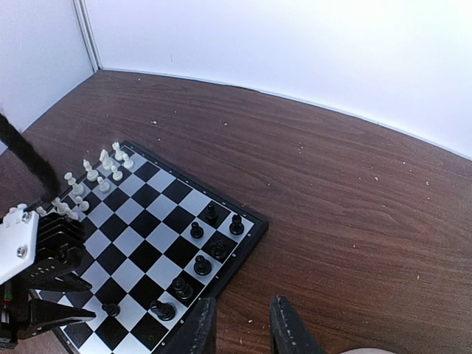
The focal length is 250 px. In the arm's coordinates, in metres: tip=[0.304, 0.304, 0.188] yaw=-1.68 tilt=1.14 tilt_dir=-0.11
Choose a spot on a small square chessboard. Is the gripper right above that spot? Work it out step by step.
Small square chessboard: at (141, 246)
Going straight down, the gripper lands at: (246, 340)
Offset right in the image ≈ -0.123 m
Offset up in the image ≈ 0.101 m
Image right, in the arm's axes = (cos(yaw), sin(yaw)) = (cos(-1.68), sin(-1.68)) = (-0.109, -0.994)
Image up, in the arm's axes = (-sin(yaw), cos(yaw)) = (0.994, -0.109)
Move = offset right × image right + offset up × image up = -0.123 × (-0.109, -0.994) + 0.101 × (0.994, -0.109) = (0.114, 0.111) m
New position = tip + move = (0.304, 0.304) + (0.114, 0.111) = (0.418, 0.415) m
Distance to move = √(0.114² + 0.111²) = 0.159 m
Lined up (within 0.02 m)? 0.159 ≥ 0.02, so no
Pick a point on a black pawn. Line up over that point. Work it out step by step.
Black pawn: at (202, 267)
Going straight down, the gripper lands at: (246, 340)
Offset right in the image ≈ -0.046 m
Offset up in the image ≈ 0.077 m
Image right, in the arm's axes = (cos(yaw), sin(yaw)) = (cos(-1.68), sin(-1.68)) = (-0.109, -0.994)
Image up, in the arm's axes = (-sin(yaw), cos(yaw)) = (0.994, -0.109)
Move = offset right × image right + offset up × image up = -0.046 × (-0.109, -0.994) + 0.077 × (0.994, -0.109) = (0.082, 0.037) m
New position = tip + move = (0.304, 0.304) + (0.082, 0.037) = (0.386, 0.341) m
Distance to move = √(0.082² + 0.037²) = 0.090 m
Lined up already (within 0.02 m)? 0.090 ≥ 0.02, so no
